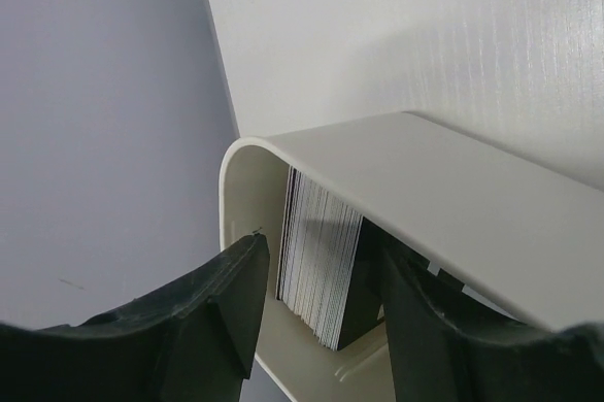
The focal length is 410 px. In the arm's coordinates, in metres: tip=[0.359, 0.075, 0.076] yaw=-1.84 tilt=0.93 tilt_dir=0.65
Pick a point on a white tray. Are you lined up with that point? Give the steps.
White tray: pixel (464, 186)
Spot straight below the gripper: (334, 238)
Gap right in the image ≈ 0.043 m
Gap up in the image ≈ 0.029 m
Image right, in the arm's axes = (cos(yaw), sin(yaw)) = (cos(-1.84), sin(-1.84)) = (-0.266, -0.964)
Image up, in the arm's axes = (-sin(yaw), cos(yaw)) = (0.964, -0.266)
Move = gap right × image right + gap up × image up = 0.043 × (-0.266, -0.964) + 0.029 × (0.964, -0.266) = (0.017, -0.049) m
Target = tip + move = (0.359, 0.075) + (0.017, -0.049) = (0.376, 0.026) m
Distance to move = √(0.017² + (-0.049)²) = 0.052 m
Lined up (within 0.02 m)? 0.052 ≥ 0.02, so no
